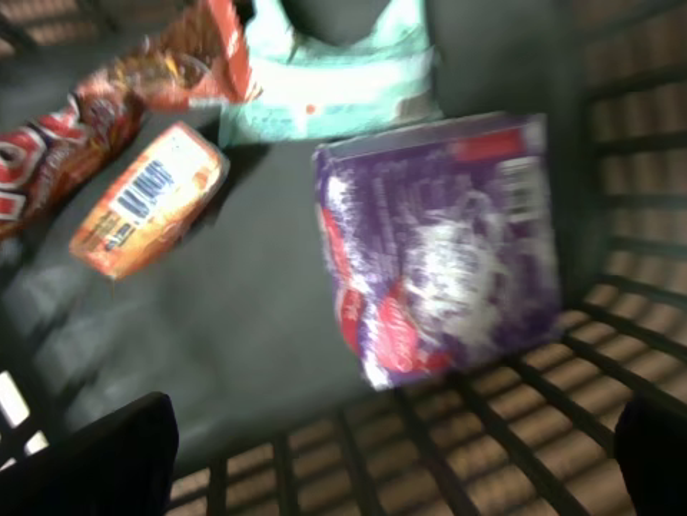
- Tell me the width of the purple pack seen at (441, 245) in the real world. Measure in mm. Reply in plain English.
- The purple pack seen at (441, 245) measures 124 millimetres across.
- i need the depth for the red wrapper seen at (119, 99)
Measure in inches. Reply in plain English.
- The camera is separated from the red wrapper seen at (119, 99) by 8.2 inches.
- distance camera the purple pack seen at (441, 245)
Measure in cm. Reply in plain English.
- The camera is separated from the purple pack seen at (441, 245) by 23.4 centimetres.
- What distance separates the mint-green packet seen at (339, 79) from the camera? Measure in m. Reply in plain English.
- The depth of the mint-green packet seen at (339, 79) is 0.229 metres.
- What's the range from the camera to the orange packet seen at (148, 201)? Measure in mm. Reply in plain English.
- Along the camera's viewing axis, the orange packet seen at (148, 201) is 204 millimetres out.
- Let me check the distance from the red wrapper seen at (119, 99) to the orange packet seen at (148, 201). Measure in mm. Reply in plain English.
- The distance of the red wrapper seen at (119, 99) from the orange packet seen at (148, 201) is about 49 millimetres.
